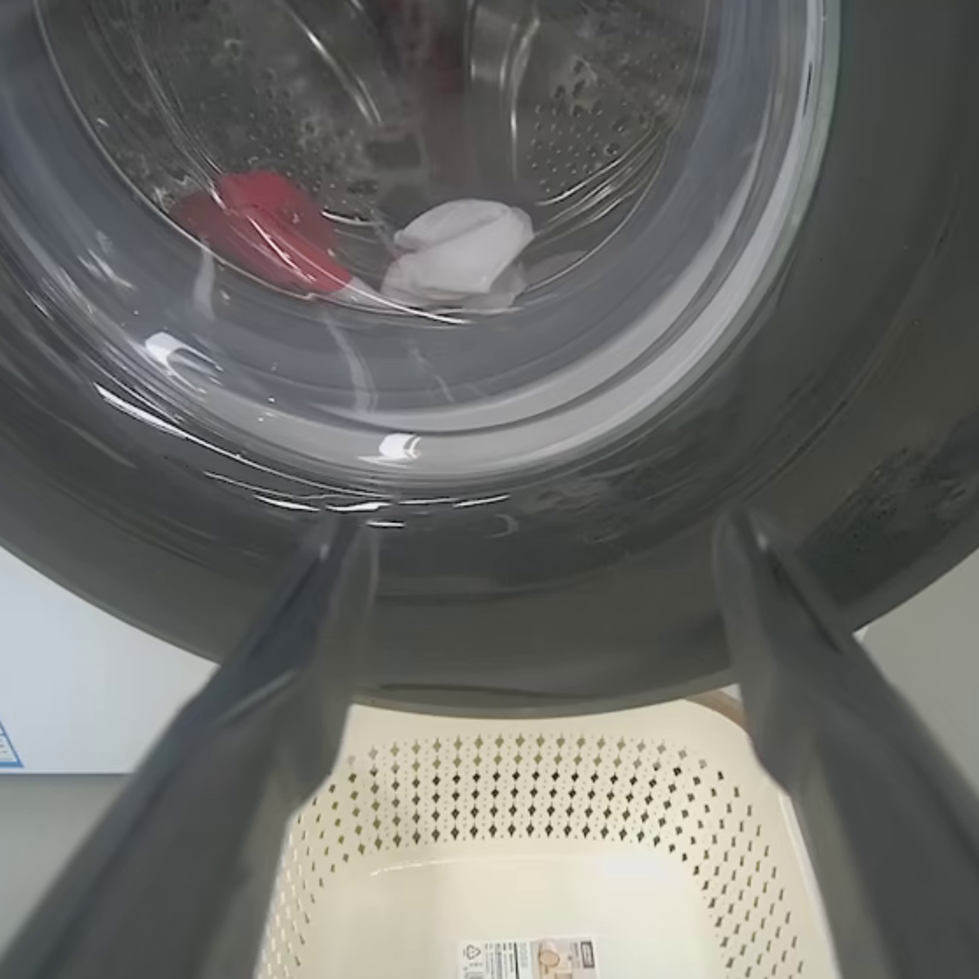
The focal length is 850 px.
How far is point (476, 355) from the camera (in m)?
0.43
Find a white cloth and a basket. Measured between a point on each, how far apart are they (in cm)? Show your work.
White cloth: at (464, 239), depth ≈ 45.8 cm
Basket: at (541, 888), depth ≈ 55.9 cm
Difference across the image ≈ 40.3 cm
Depth difference = 55.9 - 45.8 = 10.1 cm
Straight-line distance = sqrt(difference across the image^2 + depth difference^2) = sqrt(40.3^2 + 10.1^2) = 41.5 cm
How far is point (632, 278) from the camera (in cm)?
39.6
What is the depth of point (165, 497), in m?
0.38
